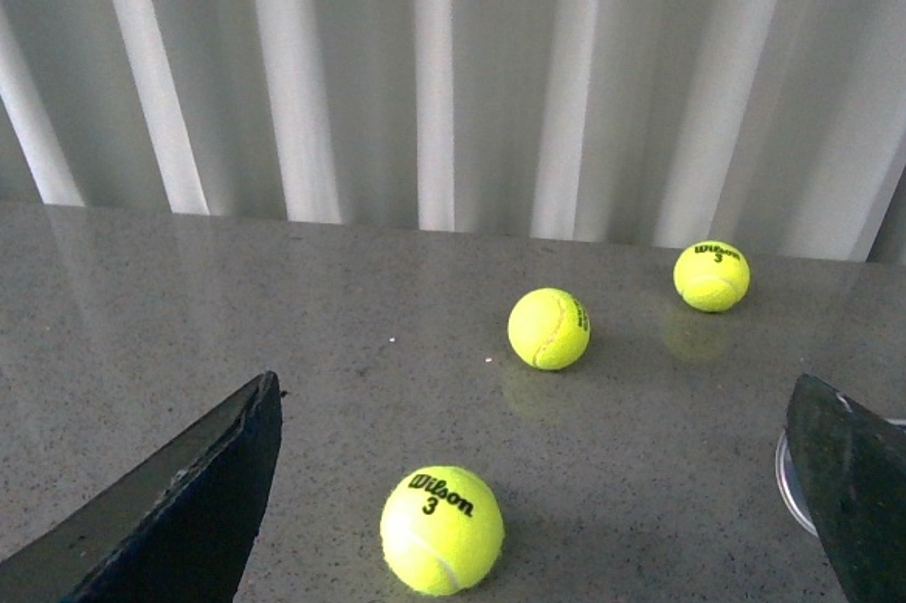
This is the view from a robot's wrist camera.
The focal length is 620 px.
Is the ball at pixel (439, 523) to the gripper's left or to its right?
left
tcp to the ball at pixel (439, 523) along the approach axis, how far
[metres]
0.136
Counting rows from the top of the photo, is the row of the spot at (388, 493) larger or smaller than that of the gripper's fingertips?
larger
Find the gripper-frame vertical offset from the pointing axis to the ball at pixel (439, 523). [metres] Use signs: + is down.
0.208
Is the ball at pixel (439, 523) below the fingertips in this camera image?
yes
